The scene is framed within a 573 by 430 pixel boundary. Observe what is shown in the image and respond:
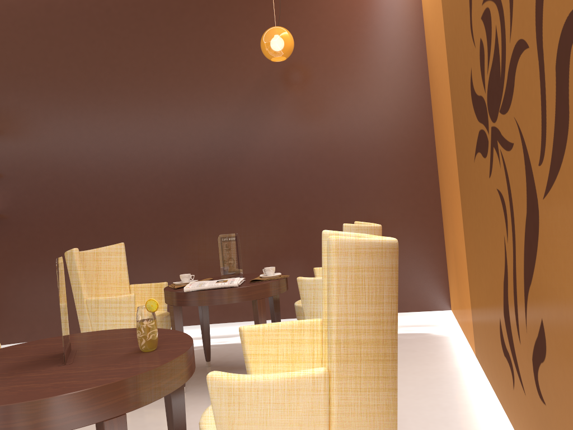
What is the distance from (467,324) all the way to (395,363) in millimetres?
2191

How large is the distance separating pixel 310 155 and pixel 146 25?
2167mm

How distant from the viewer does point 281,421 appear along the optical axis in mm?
1265

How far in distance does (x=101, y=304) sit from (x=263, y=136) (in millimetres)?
2398

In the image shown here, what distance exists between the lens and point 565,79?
3.63 ft

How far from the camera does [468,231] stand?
9.71ft

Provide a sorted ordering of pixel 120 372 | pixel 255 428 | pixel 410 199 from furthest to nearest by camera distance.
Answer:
pixel 410 199, pixel 120 372, pixel 255 428

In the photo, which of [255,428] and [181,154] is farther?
[181,154]

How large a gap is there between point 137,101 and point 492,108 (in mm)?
4004

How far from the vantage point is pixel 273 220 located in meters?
4.96

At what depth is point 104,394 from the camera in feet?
4.30

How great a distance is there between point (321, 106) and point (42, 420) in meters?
4.07

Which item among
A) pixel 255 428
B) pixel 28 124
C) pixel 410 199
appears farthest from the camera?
pixel 28 124

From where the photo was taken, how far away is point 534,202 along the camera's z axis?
1457 mm

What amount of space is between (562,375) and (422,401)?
1536 millimetres

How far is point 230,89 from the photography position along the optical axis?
5.02 m

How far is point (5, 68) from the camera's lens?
197 inches

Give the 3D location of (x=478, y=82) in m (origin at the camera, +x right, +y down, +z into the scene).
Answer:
(0.84, -0.58, 2.16)

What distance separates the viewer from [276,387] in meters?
1.26

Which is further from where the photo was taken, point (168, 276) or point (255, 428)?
point (168, 276)

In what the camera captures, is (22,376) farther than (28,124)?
No

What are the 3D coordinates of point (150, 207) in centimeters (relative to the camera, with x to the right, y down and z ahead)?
(-139, -8, 507)

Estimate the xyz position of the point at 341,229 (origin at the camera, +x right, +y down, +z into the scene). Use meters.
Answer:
(0.53, 0.14, 4.84)
